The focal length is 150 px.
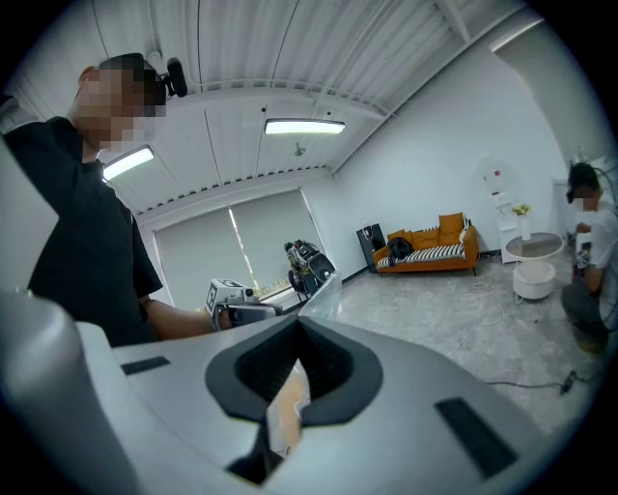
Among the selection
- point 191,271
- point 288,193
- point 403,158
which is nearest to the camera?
point 403,158

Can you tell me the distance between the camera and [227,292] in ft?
0.877

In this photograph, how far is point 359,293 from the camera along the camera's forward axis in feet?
8.239

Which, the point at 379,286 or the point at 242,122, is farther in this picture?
the point at 379,286

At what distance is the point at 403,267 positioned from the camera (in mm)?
2133

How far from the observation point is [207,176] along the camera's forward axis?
84.71 inches

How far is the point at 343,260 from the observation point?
3.480 metres

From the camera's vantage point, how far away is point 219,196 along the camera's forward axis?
2641 mm

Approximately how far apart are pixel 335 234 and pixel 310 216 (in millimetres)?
757

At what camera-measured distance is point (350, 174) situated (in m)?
3.228

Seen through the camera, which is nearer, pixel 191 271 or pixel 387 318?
pixel 387 318

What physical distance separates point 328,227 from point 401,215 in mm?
1622

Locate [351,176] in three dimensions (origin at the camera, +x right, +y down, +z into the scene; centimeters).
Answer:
(115.6, -170.2, 323.4)

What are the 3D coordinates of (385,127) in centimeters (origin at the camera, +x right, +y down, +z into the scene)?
(152.9, -221.7, 203.9)

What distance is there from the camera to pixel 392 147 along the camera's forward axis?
6.983 ft

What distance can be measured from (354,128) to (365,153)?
0.602 m

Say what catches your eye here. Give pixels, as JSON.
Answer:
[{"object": "small translucent plastic package", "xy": [323, 289]}]

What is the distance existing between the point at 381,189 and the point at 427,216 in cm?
104.4
